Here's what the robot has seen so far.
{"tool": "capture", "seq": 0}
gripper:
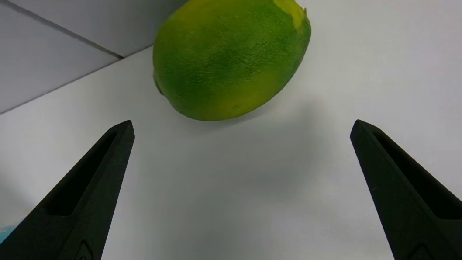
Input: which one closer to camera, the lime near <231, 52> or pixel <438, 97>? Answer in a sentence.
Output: The closer one is the lime near <231, 52>.
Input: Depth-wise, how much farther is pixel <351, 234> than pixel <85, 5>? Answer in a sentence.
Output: Pixel <351, 234> is farther by 3.3cm.
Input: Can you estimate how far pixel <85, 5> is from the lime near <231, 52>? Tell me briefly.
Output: Around 7.9cm.
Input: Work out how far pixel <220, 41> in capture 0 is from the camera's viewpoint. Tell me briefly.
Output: Depth: 13.1cm.
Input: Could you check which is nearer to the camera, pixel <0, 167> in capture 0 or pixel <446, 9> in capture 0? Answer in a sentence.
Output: Pixel <446, 9> in capture 0 is closer.
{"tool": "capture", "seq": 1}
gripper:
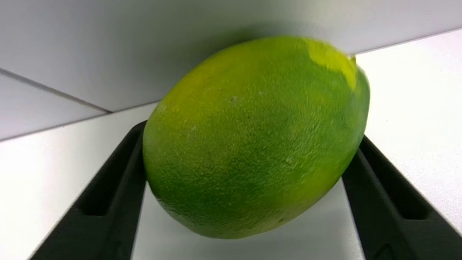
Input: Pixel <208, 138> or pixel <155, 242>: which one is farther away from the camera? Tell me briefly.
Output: Pixel <155, 242>.
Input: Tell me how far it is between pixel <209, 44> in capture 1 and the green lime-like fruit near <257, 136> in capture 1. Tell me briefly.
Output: Around 5.1cm, point to point.
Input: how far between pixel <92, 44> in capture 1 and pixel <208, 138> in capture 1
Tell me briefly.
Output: About 5.3cm, straight-line.
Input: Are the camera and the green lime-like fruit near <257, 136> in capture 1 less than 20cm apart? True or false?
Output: true
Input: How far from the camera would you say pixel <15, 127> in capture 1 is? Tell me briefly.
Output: Roughly 15.7cm.
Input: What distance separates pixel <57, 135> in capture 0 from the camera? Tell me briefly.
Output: Roughly 22.2cm.
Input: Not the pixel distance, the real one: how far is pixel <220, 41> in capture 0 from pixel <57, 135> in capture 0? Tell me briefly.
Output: ~16.9cm
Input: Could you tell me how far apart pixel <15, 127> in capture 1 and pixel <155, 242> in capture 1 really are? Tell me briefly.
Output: About 10.5cm.
